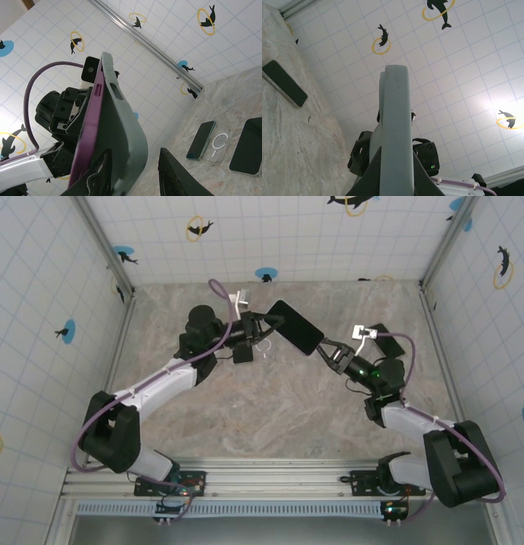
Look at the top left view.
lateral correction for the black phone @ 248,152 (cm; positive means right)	25.0
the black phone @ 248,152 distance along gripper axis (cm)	19.5
